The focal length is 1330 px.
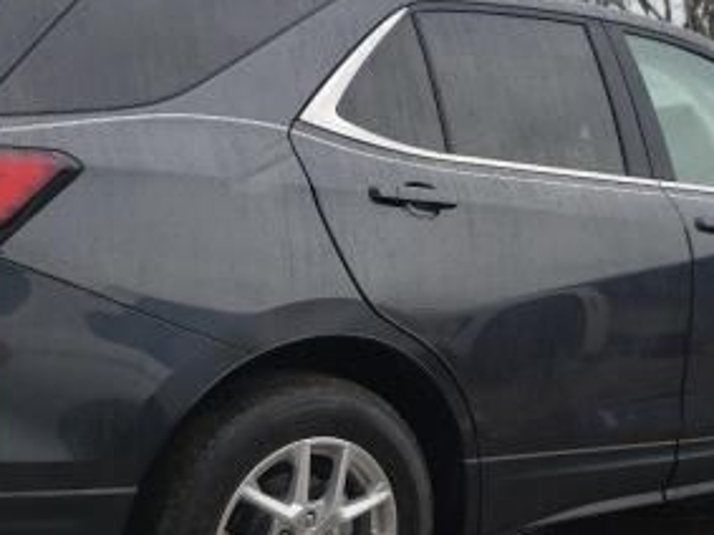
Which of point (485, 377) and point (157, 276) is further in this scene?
point (485, 377)

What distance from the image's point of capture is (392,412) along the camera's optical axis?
3.25 metres

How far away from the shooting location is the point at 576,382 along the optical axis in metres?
3.56

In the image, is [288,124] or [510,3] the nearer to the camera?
[288,124]

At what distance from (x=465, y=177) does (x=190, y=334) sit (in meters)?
0.90

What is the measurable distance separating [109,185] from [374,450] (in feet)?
2.92

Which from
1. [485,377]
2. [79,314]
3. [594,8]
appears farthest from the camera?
[594,8]

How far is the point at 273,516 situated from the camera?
3.05 meters

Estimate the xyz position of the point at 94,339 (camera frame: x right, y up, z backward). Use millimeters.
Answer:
(-538, -149, -2788)

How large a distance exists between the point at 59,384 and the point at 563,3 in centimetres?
197

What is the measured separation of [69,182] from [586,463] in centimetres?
165

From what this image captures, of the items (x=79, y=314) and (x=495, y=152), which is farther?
(x=495, y=152)

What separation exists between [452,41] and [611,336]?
35.8 inches

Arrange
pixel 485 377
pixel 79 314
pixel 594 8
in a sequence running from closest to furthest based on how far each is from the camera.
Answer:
1. pixel 79 314
2. pixel 485 377
3. pixel 594 8

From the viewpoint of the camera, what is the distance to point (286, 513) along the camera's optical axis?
3.06 metres

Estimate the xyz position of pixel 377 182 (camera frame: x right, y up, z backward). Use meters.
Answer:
(0.05, 0.20, -3.23)

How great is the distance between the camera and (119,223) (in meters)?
2.84

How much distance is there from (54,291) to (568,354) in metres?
1.42

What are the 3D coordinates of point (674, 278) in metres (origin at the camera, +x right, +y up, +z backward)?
(0.91, -0.03, -3.77)

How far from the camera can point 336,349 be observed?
3200 mm

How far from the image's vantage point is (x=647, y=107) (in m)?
3.95

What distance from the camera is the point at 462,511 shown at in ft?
11.2

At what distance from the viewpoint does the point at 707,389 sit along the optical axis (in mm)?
3902
